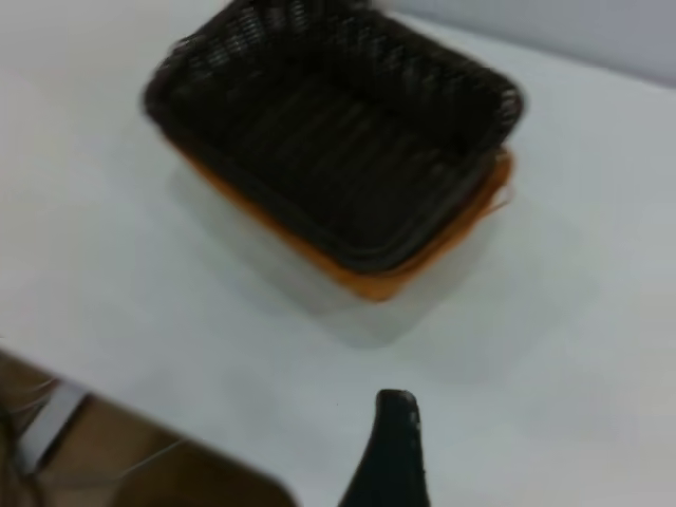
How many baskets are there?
Two baskets
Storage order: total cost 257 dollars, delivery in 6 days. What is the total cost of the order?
The total cost is 257 dollars.
Need the farther of the brown basket at pixel (x=370, y=280) and the spot at pixel (x=247, y=40) from the camera.
The spot at pixel (x=247, y=40)
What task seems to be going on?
Stacking or unstacking baskets
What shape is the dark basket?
It is rectangular with rounded corners.
camera to the black basket at pixel (x=338, y=158) distance pls
Round it.
62 centimeters
